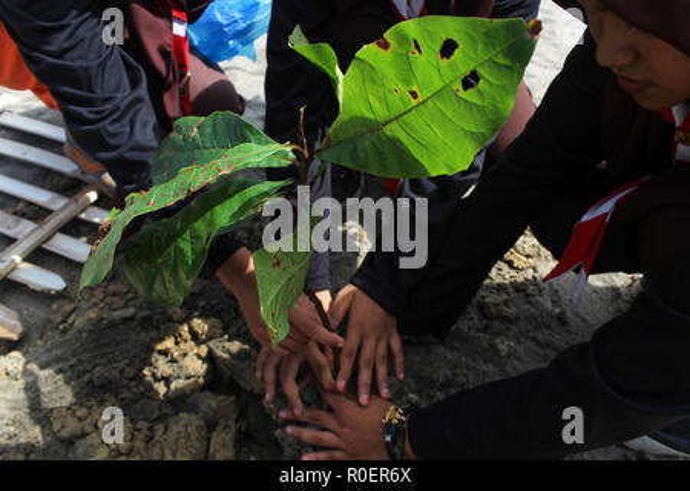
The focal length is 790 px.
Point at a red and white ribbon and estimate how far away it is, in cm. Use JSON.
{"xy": [591, 237], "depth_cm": 110.6}
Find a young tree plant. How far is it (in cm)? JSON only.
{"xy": [370, 131], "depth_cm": 79.5}
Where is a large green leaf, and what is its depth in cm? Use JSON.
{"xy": [430, 95], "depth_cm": 76.1}
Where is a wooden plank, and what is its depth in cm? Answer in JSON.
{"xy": [37, 278], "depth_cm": 141.9}
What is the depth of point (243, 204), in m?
0.871
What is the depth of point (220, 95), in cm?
155.5
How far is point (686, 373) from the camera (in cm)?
91.2
